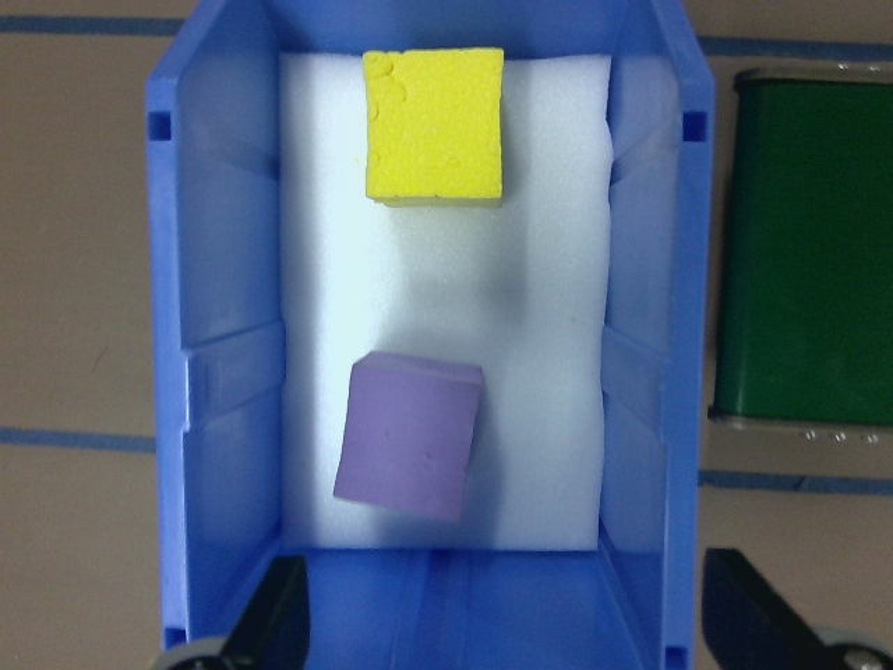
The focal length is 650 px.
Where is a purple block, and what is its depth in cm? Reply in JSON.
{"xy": [410, 405], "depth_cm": 28.3}
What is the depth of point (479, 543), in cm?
34.4
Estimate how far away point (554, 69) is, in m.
0.32
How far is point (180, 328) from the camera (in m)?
0.24
